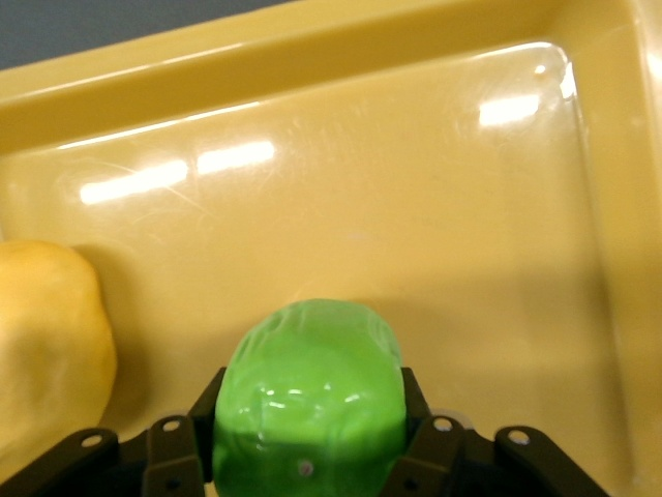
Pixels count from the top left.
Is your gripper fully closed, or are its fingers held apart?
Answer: Its fingers are held apart, with an object between them.
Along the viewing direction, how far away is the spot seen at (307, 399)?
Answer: About 111 millimetres
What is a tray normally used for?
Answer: A tray is normally used for holding or carrying things.
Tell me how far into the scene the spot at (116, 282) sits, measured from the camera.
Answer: About 193 millimetres
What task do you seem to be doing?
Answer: Picking up or placing objects
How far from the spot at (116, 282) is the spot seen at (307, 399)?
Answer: About 131 millimetres
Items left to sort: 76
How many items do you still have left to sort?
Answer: There are 76 items left to sort.
